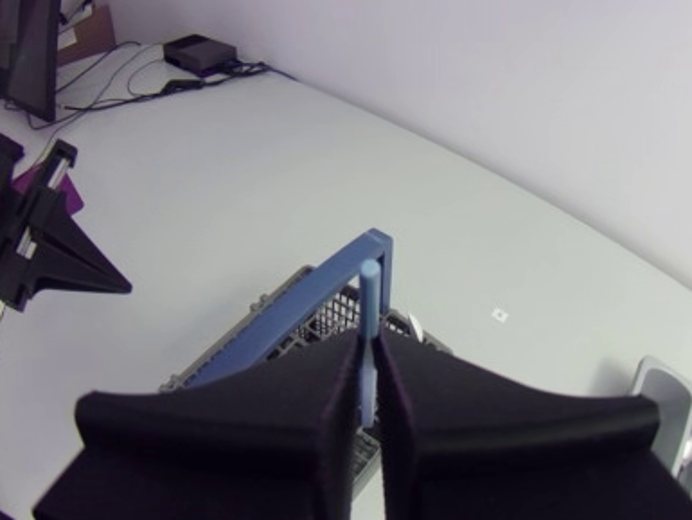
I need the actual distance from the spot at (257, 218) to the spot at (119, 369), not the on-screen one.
28.5 cm

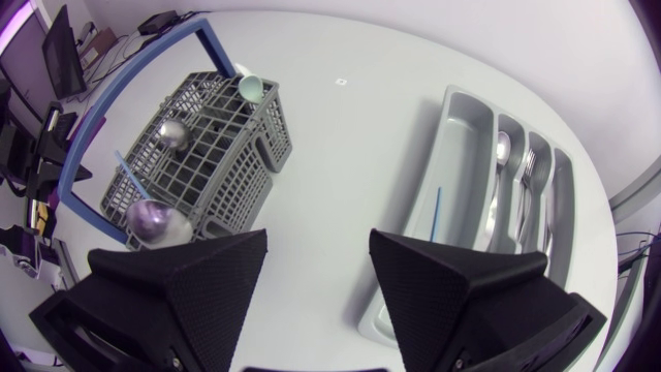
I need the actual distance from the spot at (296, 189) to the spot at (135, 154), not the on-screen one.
21.4 cm

